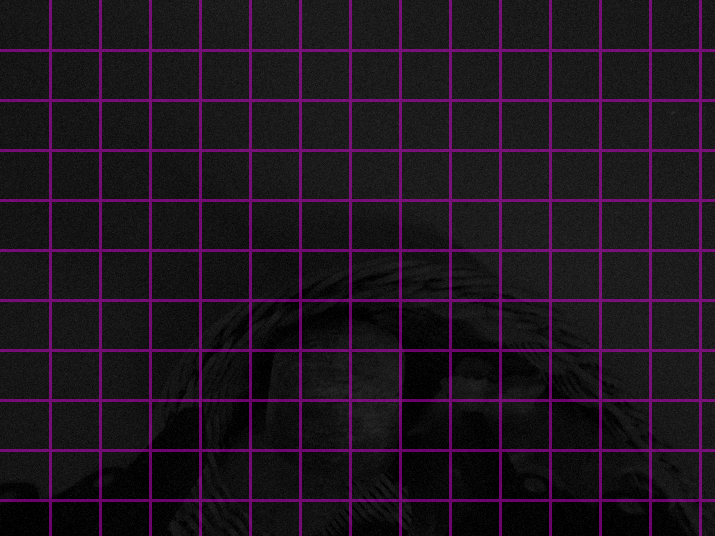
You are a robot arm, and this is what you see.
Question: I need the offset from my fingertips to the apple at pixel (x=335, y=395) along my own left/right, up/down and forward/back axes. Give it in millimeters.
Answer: 0 millimetres to the right, 12 millimetres up and 10 millimetres forward.

